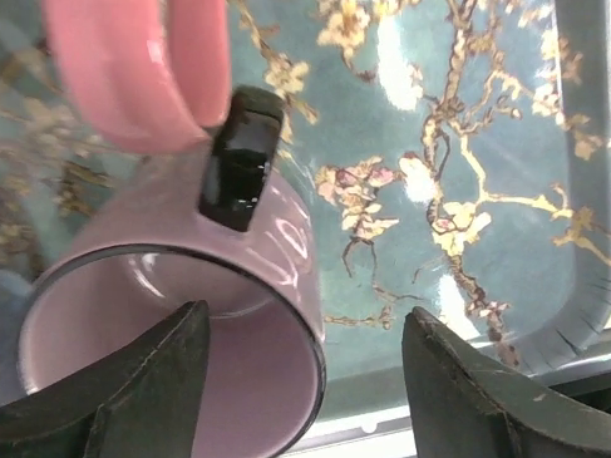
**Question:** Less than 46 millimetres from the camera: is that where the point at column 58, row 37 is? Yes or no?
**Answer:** no

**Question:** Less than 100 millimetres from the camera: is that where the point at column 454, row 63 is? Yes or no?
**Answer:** no

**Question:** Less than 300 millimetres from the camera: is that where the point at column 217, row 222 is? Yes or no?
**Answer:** yes

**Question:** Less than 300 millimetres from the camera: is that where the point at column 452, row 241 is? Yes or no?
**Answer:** yes

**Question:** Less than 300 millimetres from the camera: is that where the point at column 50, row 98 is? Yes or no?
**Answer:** yes

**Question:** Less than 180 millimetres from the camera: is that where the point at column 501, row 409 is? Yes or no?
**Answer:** yes

